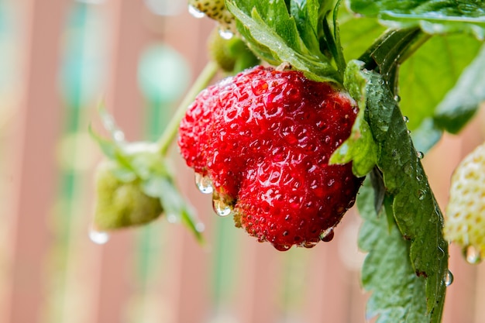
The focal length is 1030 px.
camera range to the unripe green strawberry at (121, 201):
10.9 in.
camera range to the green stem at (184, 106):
10.2 in.
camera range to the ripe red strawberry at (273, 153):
7.7 in.
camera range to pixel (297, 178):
7.5 in.
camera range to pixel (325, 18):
7.5 in.
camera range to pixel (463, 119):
10.7 in.
